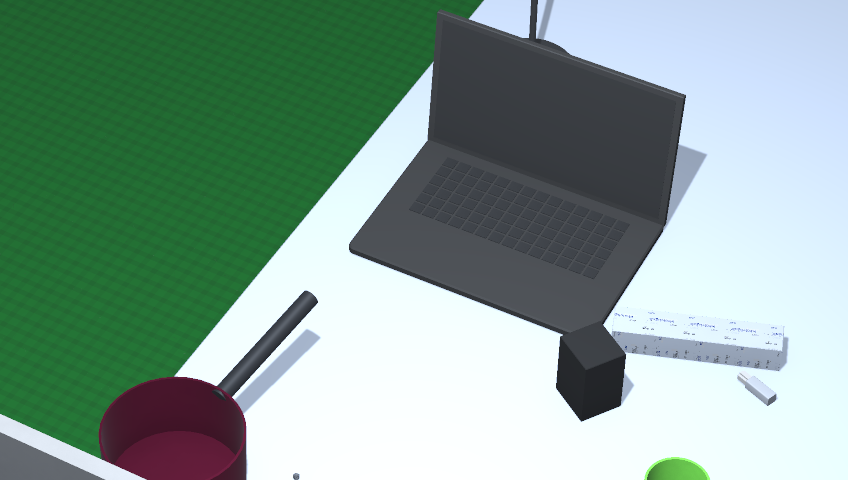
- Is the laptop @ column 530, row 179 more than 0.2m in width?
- Yes.
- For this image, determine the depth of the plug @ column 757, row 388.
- 3.27m.
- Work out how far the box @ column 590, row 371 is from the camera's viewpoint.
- 3.18m.
